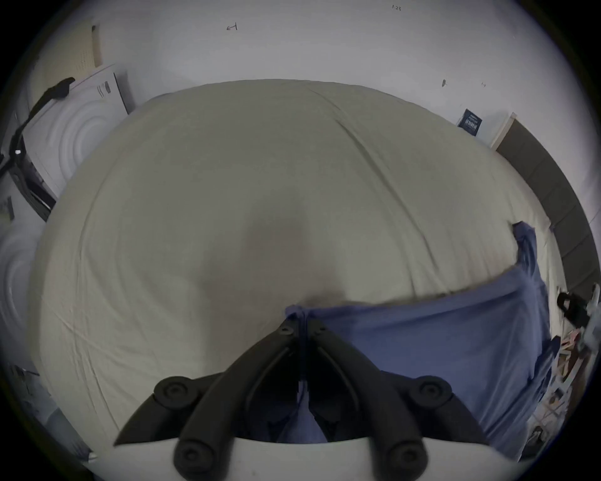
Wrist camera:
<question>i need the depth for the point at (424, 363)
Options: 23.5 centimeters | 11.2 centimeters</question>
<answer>11.2 centimeters</answer>
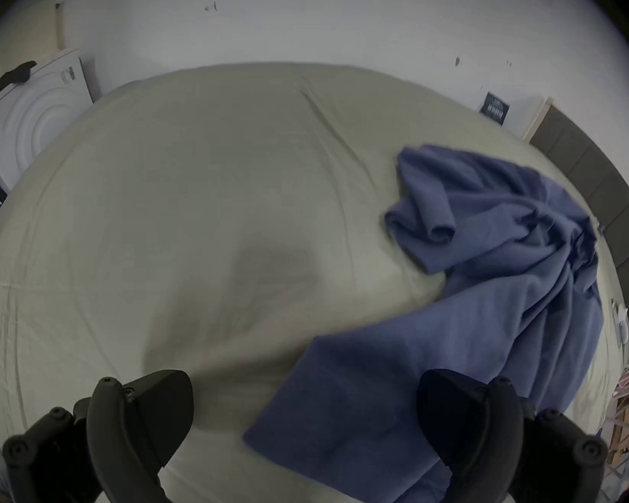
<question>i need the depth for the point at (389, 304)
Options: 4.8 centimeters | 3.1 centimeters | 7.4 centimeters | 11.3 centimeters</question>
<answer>11.3 centimeters</answer>
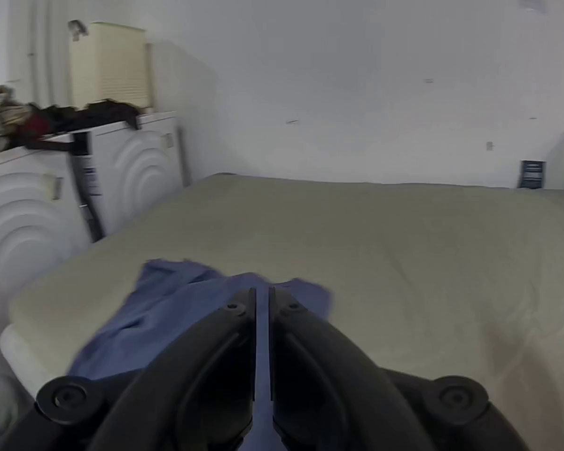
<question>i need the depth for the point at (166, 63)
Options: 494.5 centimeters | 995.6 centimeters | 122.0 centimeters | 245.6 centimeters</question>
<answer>122.0 centimeters</answer>
